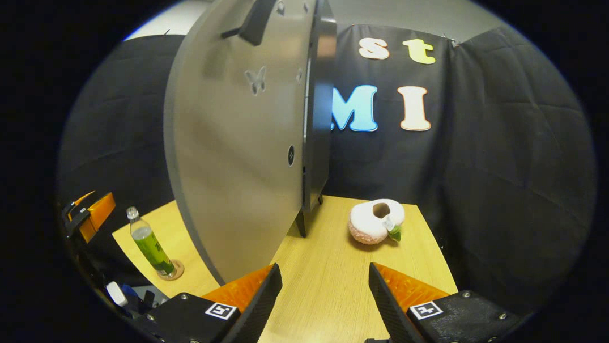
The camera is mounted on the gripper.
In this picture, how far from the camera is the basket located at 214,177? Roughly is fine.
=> No basket visible
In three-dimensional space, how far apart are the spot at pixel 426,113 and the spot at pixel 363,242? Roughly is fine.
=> 77 centimetres
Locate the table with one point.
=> 330,283
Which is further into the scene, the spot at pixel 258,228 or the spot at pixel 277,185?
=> The spot at pixel 277,185
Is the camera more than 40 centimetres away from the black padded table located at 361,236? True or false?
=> Not in this picture
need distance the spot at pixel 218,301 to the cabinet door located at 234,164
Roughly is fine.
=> 15 centimetres
